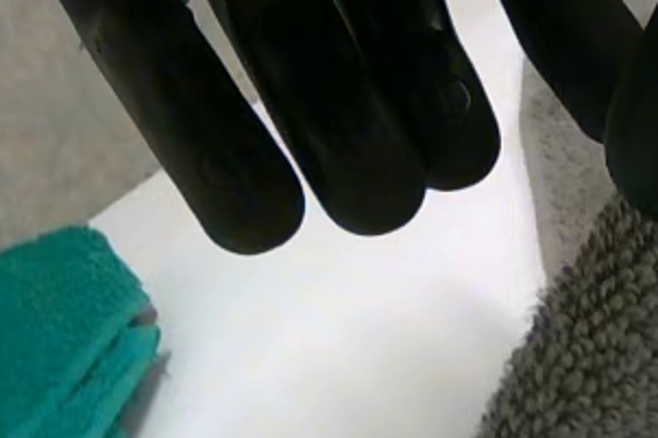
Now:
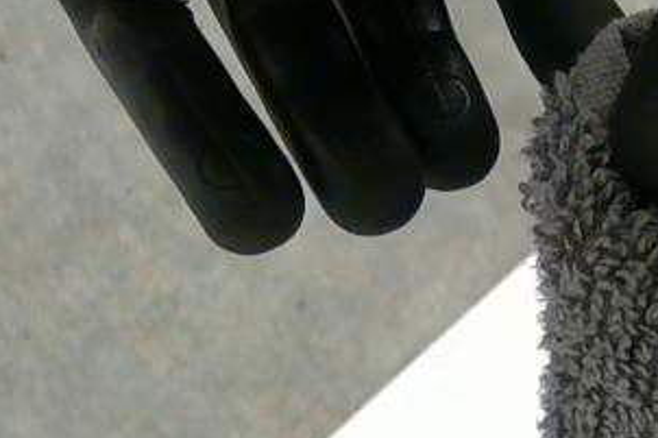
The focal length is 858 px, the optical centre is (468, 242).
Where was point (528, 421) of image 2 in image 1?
hidden
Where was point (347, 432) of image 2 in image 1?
[128, 198]
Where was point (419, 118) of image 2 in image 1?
moved
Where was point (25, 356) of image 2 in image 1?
out of view
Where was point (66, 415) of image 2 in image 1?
out of view
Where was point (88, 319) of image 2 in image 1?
out of view
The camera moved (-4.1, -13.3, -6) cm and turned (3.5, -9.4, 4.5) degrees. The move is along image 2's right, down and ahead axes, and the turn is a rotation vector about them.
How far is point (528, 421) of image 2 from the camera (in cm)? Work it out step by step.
Same point in image 1: hidden, so can't triangulate
Estimated depth ≈ 54.8 cm
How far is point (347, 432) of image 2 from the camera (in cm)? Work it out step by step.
Same point in image 1: (128, 198)
Lens distortion: small
With the camera's turn undone = (128, 198) rotated by (-3.5, 9.4, -4.5) degrees = (282, 272)
Disparity in y = 272 - 432 = -160 px
Pixels from centre = 272 - 242 = 30 px
Depth = (focal length * move down - pixels from centre * move ahead) / disparity = (858 * (-13.3) - 30 * (-6)) / (-160) = (-11411.4 - (-180)) / (-160) = -11231.4 / (-160) = 70.2 cm
